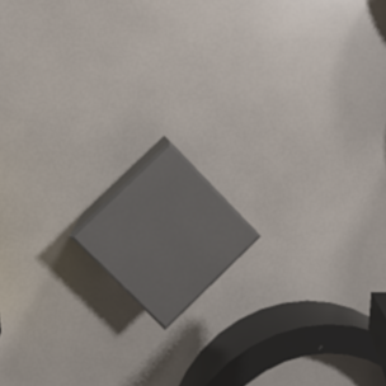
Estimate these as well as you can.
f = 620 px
Operator: In gripper-forward terms, how far away is the block at pixel (163, 232) from the tips (centimetres)? Just the number.
Robot: 4
